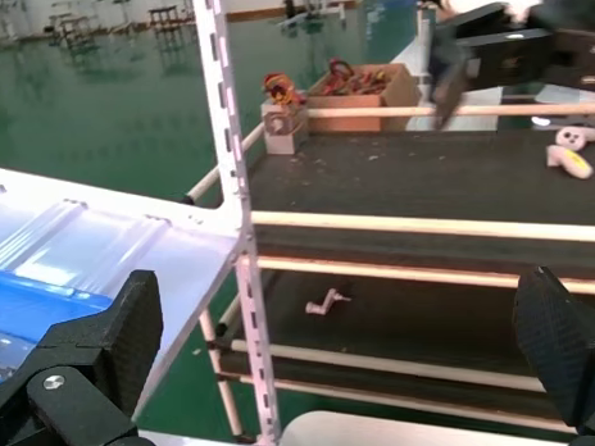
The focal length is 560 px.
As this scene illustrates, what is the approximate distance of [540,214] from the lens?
1.22 meters

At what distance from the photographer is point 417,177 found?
1.51 metres

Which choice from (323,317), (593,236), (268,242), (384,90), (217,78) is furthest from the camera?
(384,90)

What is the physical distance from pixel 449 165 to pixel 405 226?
0.46 meters

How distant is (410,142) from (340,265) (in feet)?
2.29

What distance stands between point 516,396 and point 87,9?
6.30 meters

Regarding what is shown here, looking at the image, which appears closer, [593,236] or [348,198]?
[593,236]

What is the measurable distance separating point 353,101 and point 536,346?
6.198 ft

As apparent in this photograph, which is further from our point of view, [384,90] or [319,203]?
[384,90]

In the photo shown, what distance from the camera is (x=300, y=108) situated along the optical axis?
6.014 feet

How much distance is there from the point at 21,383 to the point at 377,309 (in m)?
1.58

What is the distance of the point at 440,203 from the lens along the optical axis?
4.378 feet

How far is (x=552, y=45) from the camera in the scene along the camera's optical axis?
0.934 ft

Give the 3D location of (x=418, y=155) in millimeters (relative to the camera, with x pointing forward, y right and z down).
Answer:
(1662, 358, -197)

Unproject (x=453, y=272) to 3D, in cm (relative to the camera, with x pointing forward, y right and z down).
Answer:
(114.4, 32.1, 10.3)

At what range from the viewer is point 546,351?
0.14m

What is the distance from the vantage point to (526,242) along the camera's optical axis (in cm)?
112.4

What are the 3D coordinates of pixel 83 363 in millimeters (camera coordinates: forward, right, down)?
(111, -43, 28)

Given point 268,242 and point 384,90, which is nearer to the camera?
point 268,242

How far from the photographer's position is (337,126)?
1.94 meters

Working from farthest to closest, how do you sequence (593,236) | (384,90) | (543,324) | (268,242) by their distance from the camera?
(384,90)
(268,242)
(593,236)
(543,324)

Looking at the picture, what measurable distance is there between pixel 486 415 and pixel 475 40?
4.082 feet

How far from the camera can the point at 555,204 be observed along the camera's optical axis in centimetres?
125.8
